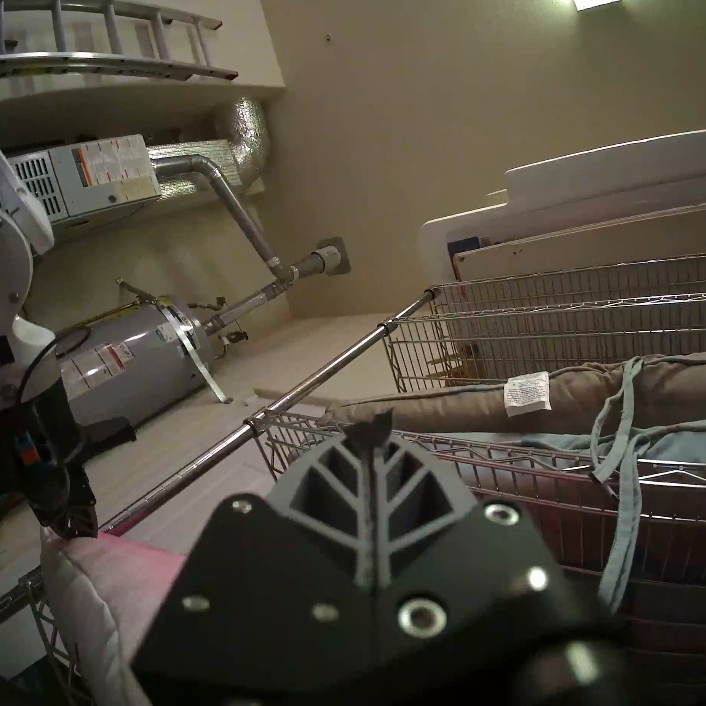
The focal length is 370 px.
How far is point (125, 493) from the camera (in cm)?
144.9
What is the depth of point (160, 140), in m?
2.406
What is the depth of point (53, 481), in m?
0.200
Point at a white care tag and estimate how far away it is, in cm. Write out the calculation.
Location: (527, 391)
Edge pixels: (504, 397), (549, 389)
Size in pixels = √((549 − 504)² + (397 − 389)²) = 46 px
Physical size ≈ 5.2 cm
Depth = focal length × physical size / size in pixels = 370 × 5.2 / 46 = 41.8 cm
